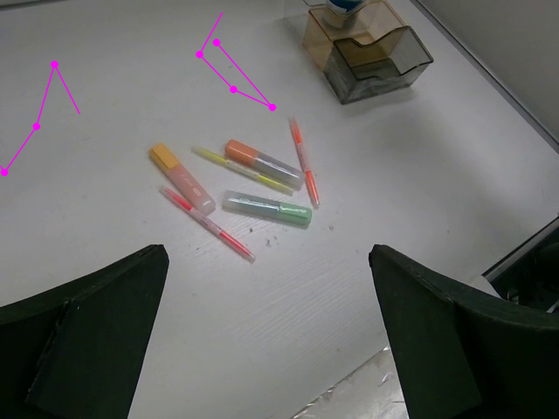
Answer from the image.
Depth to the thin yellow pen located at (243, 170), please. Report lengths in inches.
About 18.4 inches.
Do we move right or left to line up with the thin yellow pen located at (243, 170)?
Left.
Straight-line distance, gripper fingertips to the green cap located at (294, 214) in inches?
About 11.7 inches.
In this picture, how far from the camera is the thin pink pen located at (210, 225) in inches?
About 16.7 inches.
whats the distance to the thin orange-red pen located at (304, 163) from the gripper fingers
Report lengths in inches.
About 14.0 inches.
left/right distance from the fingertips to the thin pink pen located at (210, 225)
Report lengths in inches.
Left: 3.2 inches.
